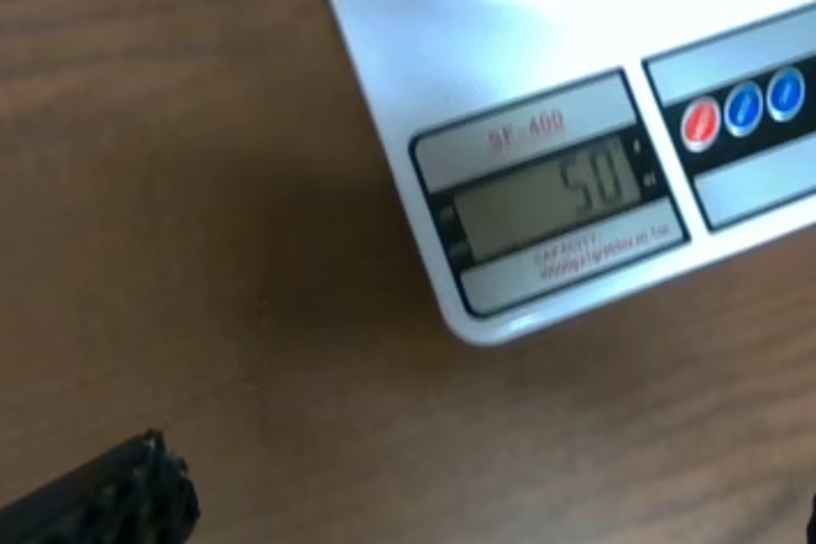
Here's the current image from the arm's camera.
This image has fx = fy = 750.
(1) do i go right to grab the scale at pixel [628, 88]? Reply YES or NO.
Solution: YES
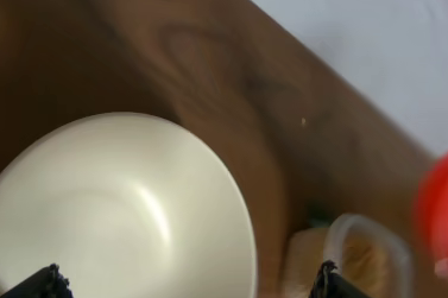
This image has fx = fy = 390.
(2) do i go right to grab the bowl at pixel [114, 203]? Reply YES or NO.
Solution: NO
